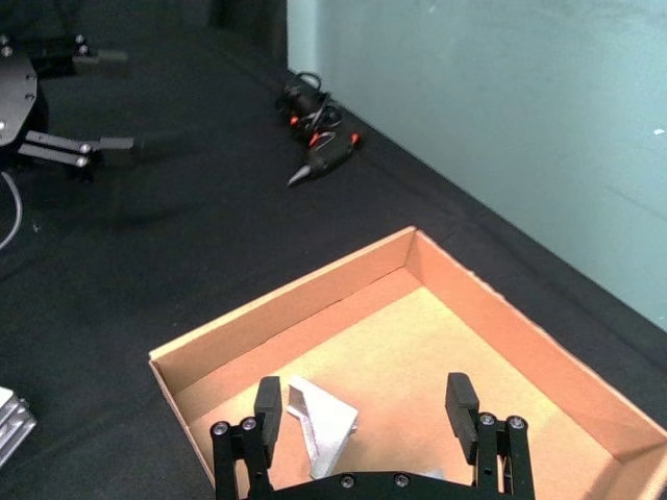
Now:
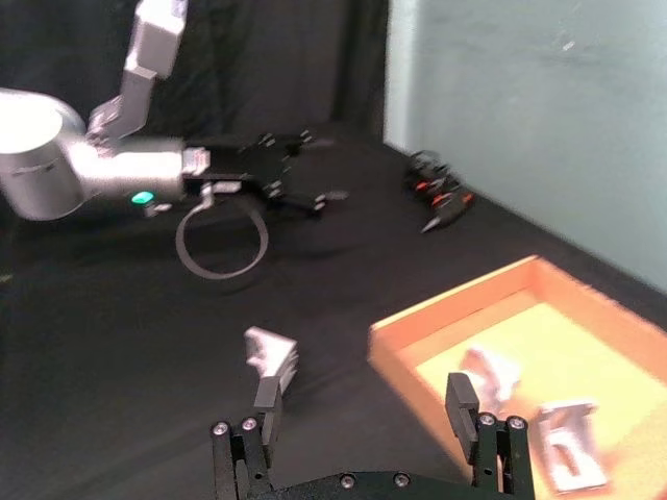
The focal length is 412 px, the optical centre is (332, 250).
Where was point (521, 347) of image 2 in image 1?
[383, 357]
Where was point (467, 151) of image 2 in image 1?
[382, 73]
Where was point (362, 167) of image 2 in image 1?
[232, 90]
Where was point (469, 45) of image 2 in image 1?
out of view
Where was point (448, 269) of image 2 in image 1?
[311, 238]
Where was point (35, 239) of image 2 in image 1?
out of view
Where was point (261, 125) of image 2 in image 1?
[116, 28]
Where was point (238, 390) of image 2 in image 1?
out of view
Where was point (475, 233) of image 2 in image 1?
[358, 185]
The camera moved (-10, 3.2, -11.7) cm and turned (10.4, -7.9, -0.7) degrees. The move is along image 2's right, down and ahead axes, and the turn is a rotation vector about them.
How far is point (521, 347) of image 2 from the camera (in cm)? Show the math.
In image 1: (383, 357)
Lens distortion: small
Without the rotation = (383, 357) rotated by (-10.4, 7.9, 0.7) degrees = (446, 447)
Shift in y = 447 - 347 = 100 px
Pixels from centre = 447 - 250 = 197 px
Depth = (focal length · move down - pixels from centre · move ahead) / shift = (412 · 3.2 - 197 · (-11.7)) / 100 = (1318.4 - (-2304.9)) / 100 = 3623.3 / 100 = 36.2 cm
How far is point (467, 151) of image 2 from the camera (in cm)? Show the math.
In image 1: (382, 73)
Lens distortion: small
Without the rotation = (382, 73) rotated by (-10.4, 7.9, 0.7) degrees = (438, 154)
Shift in x = 438 - 467 = -29 px
Pixels from centre = 438 - 332 = 106 px
Depth = (focal length · move right - pixels from centre · move ahead) / shift = (412 · (-10) - 106 · (-11.7)) / (-29) = (-4120 - (-1240.2)) / (-29) = -2879.8 / (-29) = 99.3 cm
